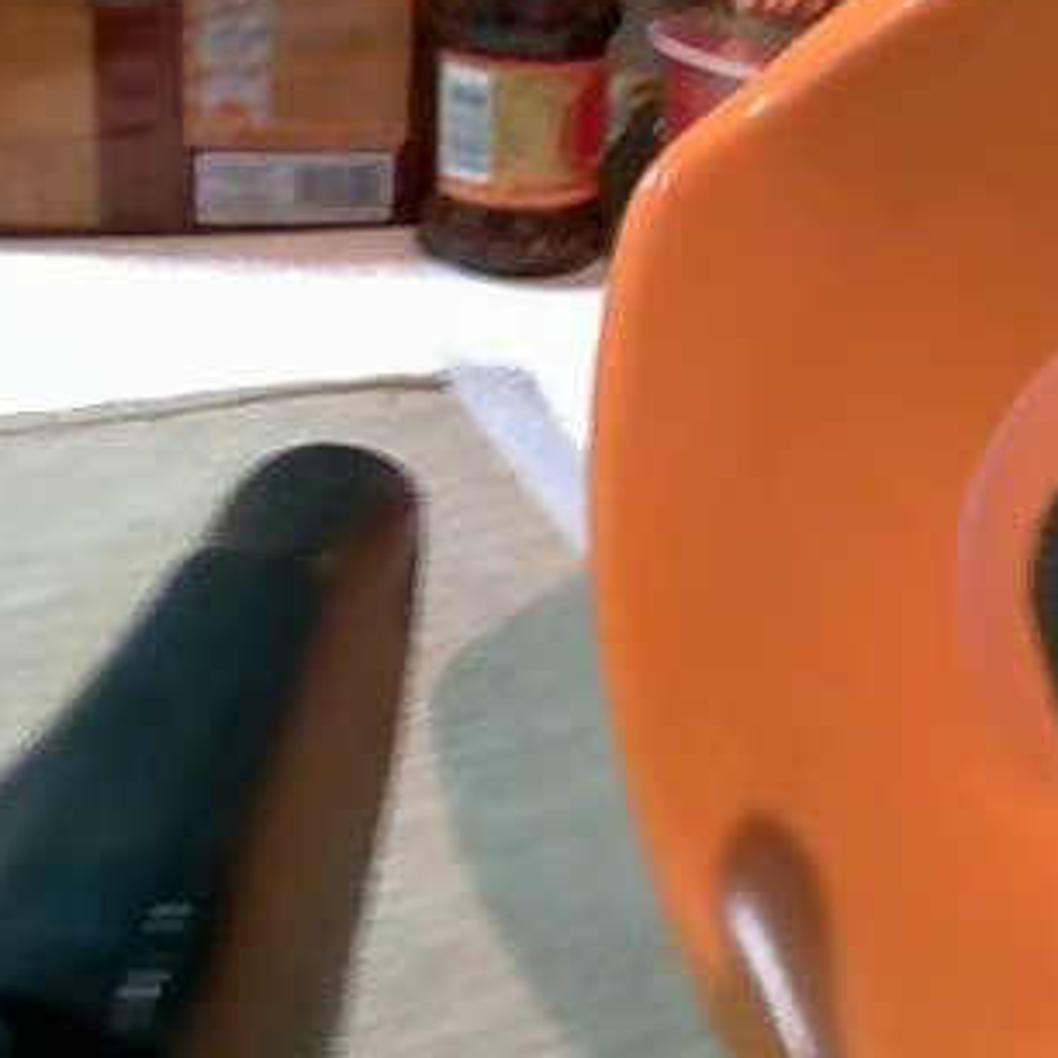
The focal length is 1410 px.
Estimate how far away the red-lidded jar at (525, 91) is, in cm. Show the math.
True size: about 5.3 cm
Opposite edges: (438, 90), (608, 92)
Size in pixels = sqrt((608 - 438)^2 + (92 - 90)^2) = 170 px
Distance = focal length * true size / size in pixels = 1410 * 5.3 / 170 = 44.0 cm
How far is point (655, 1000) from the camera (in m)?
0.207
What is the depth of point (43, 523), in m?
0.308
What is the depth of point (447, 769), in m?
0.249
